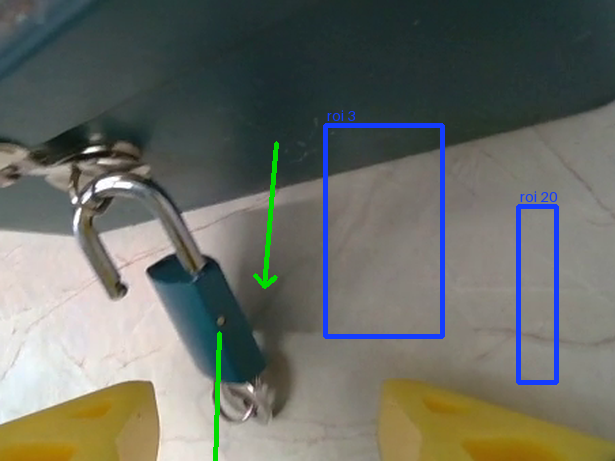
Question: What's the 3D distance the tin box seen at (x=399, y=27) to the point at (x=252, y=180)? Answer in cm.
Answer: 6.2

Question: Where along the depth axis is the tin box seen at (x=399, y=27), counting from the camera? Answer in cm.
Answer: 5.8

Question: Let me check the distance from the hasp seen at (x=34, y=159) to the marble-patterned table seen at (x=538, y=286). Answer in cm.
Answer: 8.4

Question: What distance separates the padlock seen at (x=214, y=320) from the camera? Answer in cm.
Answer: 10.0

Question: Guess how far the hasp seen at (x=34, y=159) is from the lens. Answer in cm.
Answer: 8.1

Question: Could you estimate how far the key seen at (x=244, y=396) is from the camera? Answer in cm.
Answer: 12.1

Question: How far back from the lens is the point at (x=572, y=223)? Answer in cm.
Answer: 8.9

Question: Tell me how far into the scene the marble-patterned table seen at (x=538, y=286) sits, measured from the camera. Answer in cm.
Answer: 9.1

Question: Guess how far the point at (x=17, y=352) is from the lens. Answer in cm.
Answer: 19.4

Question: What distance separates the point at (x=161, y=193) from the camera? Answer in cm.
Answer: 9.4

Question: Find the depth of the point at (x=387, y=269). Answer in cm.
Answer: 10.7

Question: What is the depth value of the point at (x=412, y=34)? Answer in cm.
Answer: 6.0

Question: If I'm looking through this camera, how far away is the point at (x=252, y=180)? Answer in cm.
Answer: 11.5

